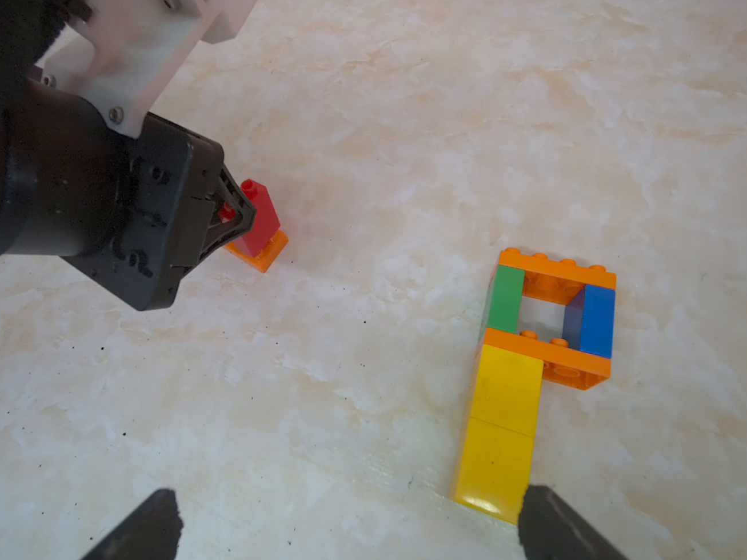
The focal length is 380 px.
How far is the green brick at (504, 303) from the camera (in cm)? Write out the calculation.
True size ≈ 3.8 cm
Opposite edges: (499, 330), (512, 267)
Apparent size = sqrt((512 - 499)^2 + (330 - 267)^2) = 64 px
Distance = focal length * true size / apparent size = 380 * 3.8 / 64 = 22.6 cm
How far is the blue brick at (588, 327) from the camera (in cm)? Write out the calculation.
True size ≈ 3.8 cm
Opposite edges: (586, 353), (593, 285)
Apparent size = sqrt((593 - 586)^2 + (353 - 285)^2) = 68 px
Distance = focal length * true size / apparent size = 380 * 3.8 / 68 = 21.2 cm
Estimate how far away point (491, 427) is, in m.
0.198
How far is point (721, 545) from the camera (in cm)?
19.1
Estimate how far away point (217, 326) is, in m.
0.277
